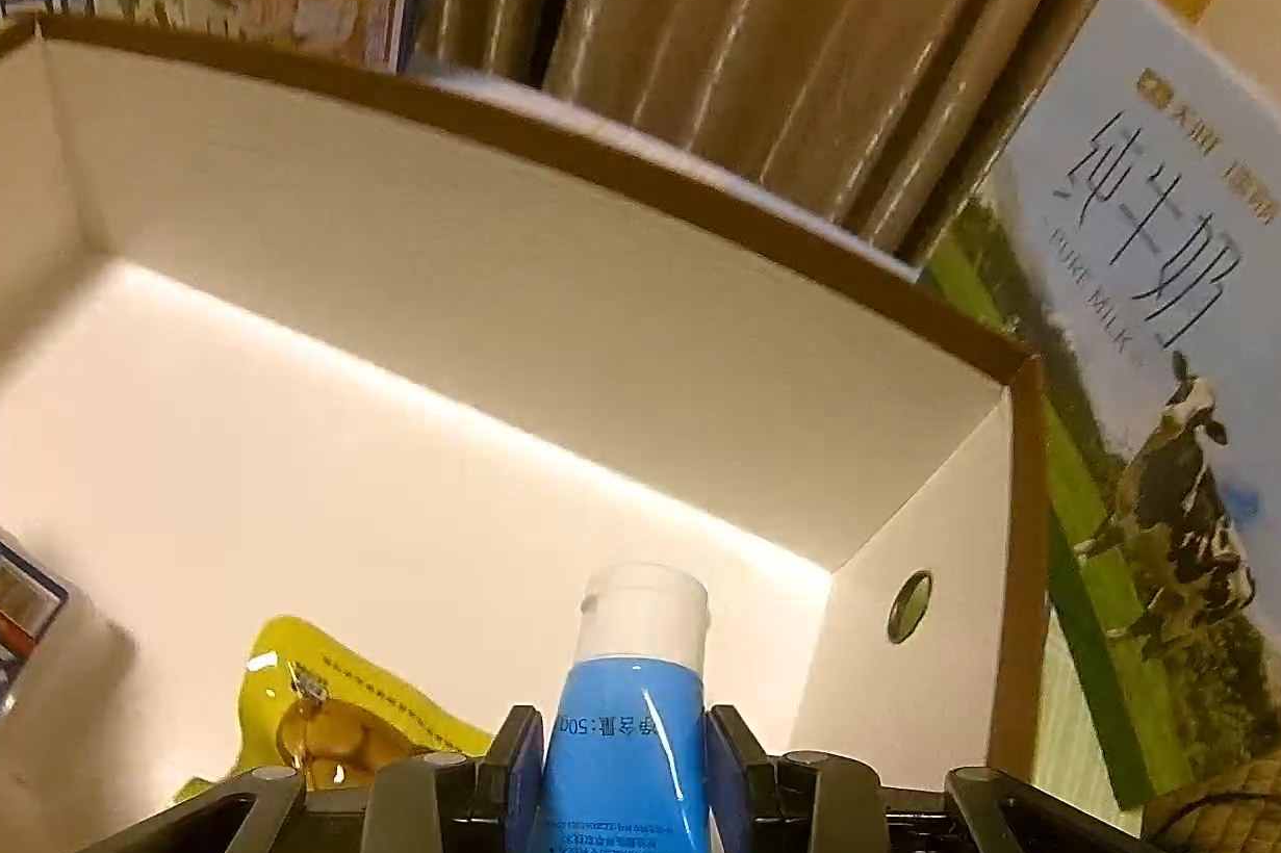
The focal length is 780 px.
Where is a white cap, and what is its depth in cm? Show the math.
Position in the image: (638, 609)
Opposite edges: (582, 609), (709, 622)
Size in the image = √((709 − 582)² + (622 − 609)²) = 128 px
Actual size ≈ 2.4 cm
Distance from the camera = focal length × actual size / size in the image = 780 × 2.4 / 128 = 14.6 cm
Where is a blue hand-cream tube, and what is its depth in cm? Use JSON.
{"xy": [621, 844], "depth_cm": 11.5}
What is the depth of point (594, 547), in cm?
24.8
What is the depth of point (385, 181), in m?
0.19
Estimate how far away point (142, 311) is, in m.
0.25
